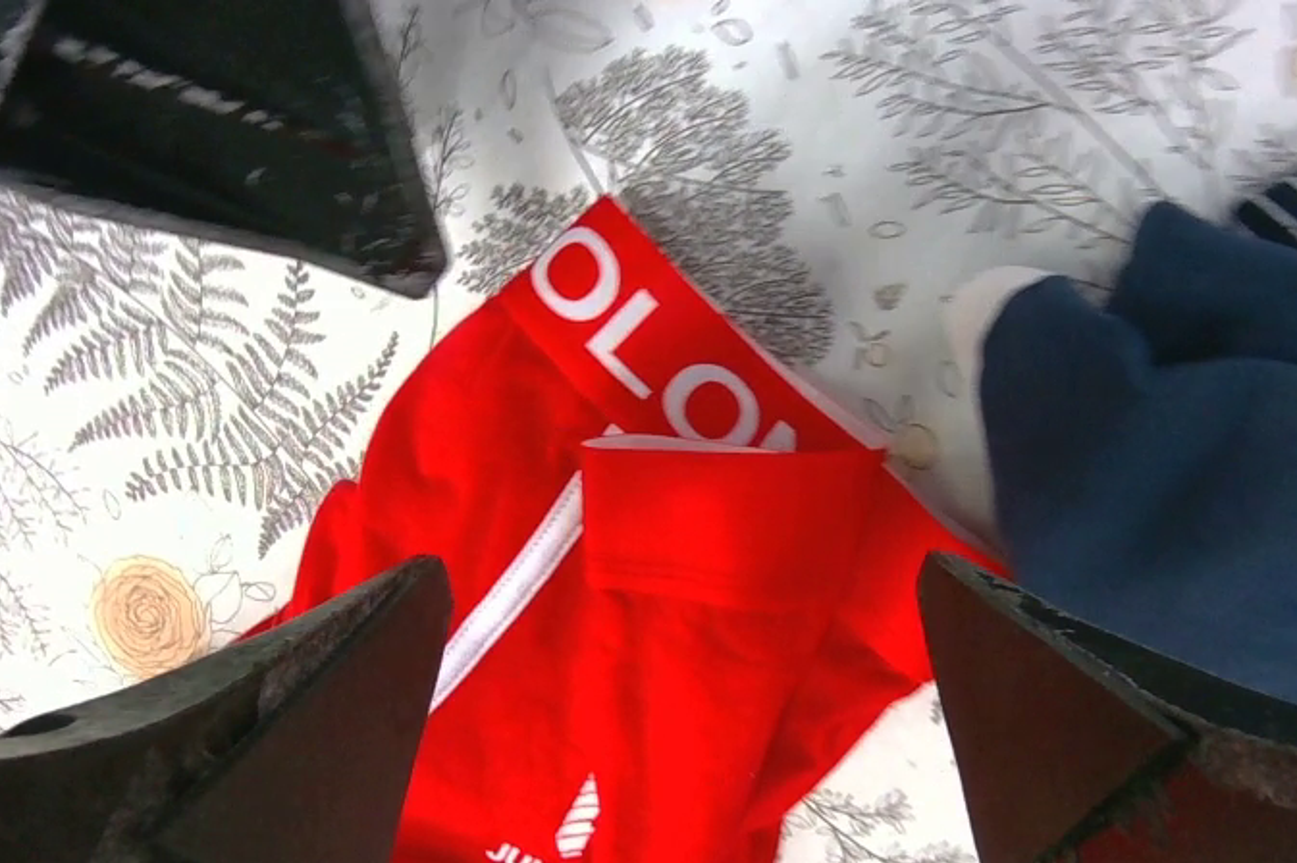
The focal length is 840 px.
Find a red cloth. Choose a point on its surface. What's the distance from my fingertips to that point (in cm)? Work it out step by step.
Where the fingertips would meet: at (681, 574), depth ≈ 14.9 cm
Red cloth: at (710, 653), depth ≈ 18.6 cm
Forward = object depth - fingertip depth = 18.6 - 14.9 = 3.7 cm
Right of the fingertips ≈ 0.6 cm
Down from the fingertips ≈ 2.2 cm
Distance = √(forward² + right² + down²) = √(3.7² + 0.6² + 2.2²) = 4.3 cm
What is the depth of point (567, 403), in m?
0.189
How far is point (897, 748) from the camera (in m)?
0.217
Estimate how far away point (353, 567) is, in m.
0.191
